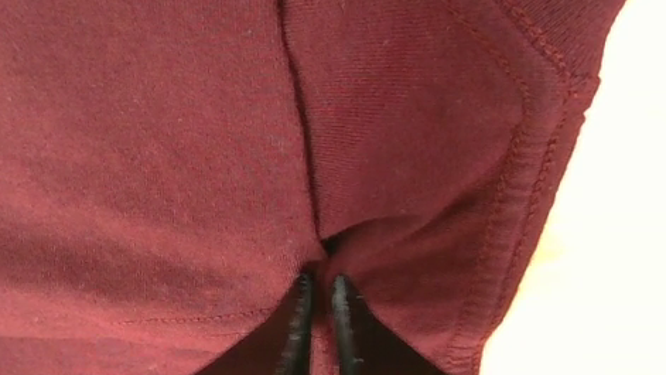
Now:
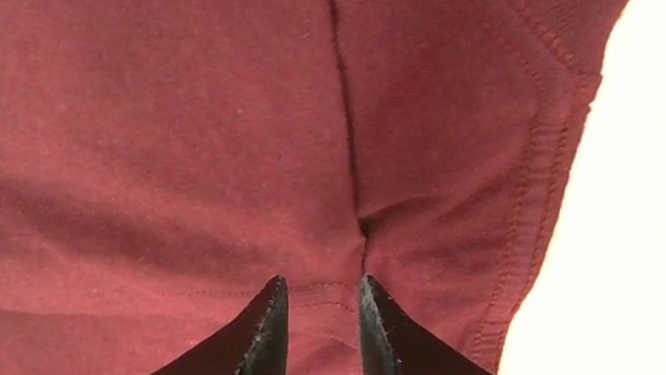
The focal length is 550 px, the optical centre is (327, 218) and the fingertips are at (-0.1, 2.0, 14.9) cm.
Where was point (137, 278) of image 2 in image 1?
[80, 306]
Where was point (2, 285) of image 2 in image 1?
out of view
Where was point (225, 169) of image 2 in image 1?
[169, 185]
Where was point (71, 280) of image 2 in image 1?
[7, 310]
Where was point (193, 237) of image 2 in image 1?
[139, 259]
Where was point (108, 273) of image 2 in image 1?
[46, 302]
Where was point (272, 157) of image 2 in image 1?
[220, 172]
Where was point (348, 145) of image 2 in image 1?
[305, 158]
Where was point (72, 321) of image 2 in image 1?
[21, 345]
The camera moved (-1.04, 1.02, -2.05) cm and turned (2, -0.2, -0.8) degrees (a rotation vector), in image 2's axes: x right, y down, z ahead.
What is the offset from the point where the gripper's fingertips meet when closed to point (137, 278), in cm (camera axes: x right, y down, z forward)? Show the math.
Same point in image 1: (80, 306)
Lens distortion: small
Corrected for the turn = (80, 306) rotated by (-2, 0.2, 0.8) degrees = (79, 322)
Parallax in x = 79 - 137 = -58 px
Pixels from centre = 79 - 327 = -248 px
Depth = (focal length · move right - pixels from centre · move ahead) / parallax = (550 · (-1.04) - (-248) · (-2.05)) / (-58) = (-572 - 508.4) / (-58) = -1080.4 / (-58) = 18.6 cm
Right of the camera = (x - centre x) · depth / focal length = (137 - 327) · 18.6 / 550 = -6.4 cm
Down from the camera = (y - centre y) · depth / focal length = (278 - 218) · 18.6 / 550 = 2.0 cm
Offset = (right, down, depth) - fingertips = (-6.4, 2.0, 18.6) - (-0.1, 2.0, 14.9) = (-6.3, 0.0, 3.7) cm
Would closing now pinch that exact spot? no
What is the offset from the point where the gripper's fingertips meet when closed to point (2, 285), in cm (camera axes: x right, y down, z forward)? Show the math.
Same point in image 1: out of view, so can't triangulate
Depth ≈ 19.2 cm
Right of the camera ≈ -11.5 cm
Down from the camera ≈ 2.4 cm
Offset = (right, down, depth) - fingertips = (-11.5, 2.4, 19.2) - (-0.1, 2.0, 14.9) = (-11.4, 0.4, 4.3) cm
Would closing now pinch that exact spot? no
